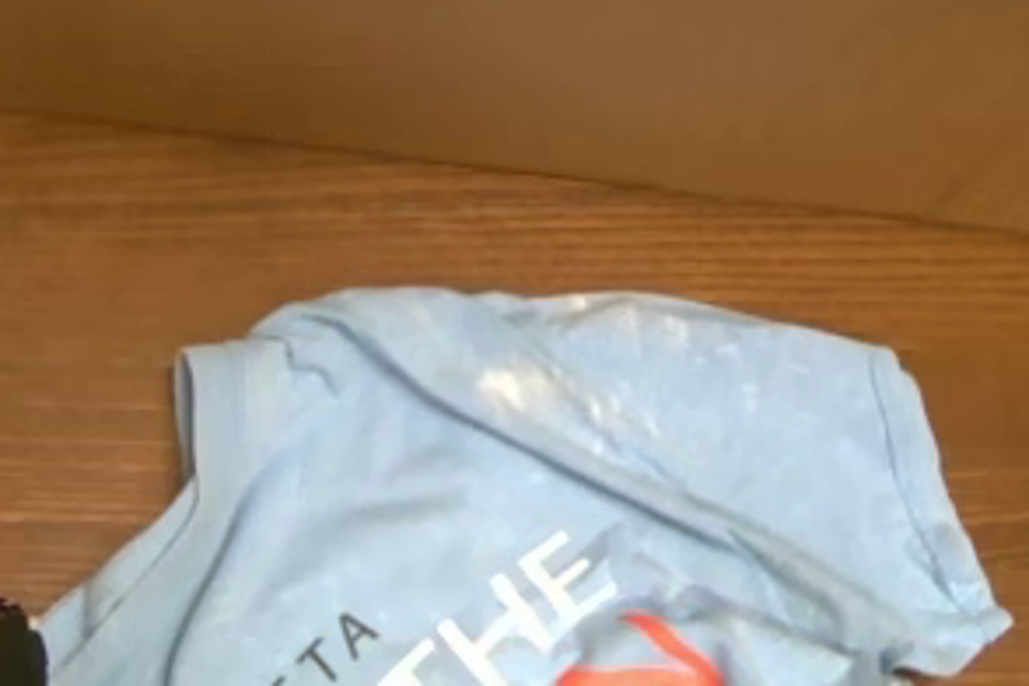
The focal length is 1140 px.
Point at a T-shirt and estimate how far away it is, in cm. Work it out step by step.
Location: (540, 586)
Edge pixels: (78, 589), (988, 589)
Size in the image = 988 - 78 = 910 px
Physical size ≈ 35.6 cm
Distance = focal length × physical size / size in the image = 1140 × 35.6 / 910 = 44.6 cm
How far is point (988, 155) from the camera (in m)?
0.523
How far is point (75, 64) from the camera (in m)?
0.425
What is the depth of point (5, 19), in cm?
39.9
